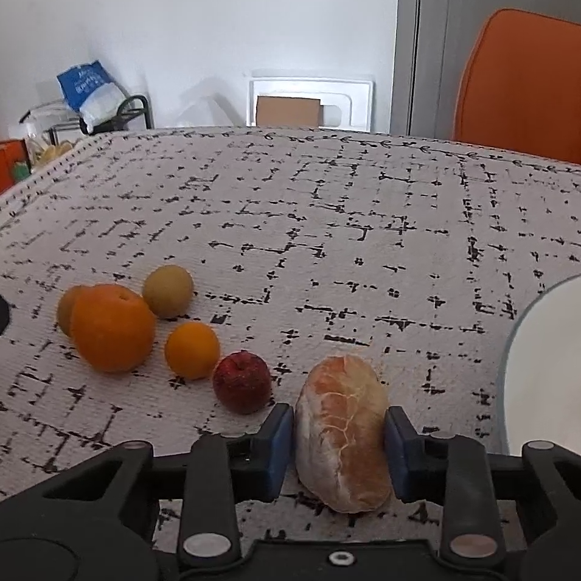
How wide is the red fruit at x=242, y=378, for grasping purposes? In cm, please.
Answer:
Around 2.4 cm.
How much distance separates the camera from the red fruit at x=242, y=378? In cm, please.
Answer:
Around 17.3 cm.
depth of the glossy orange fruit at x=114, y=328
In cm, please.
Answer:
Around 17.8 cm.
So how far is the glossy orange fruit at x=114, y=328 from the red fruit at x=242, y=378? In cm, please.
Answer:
Around 6.2 cm.
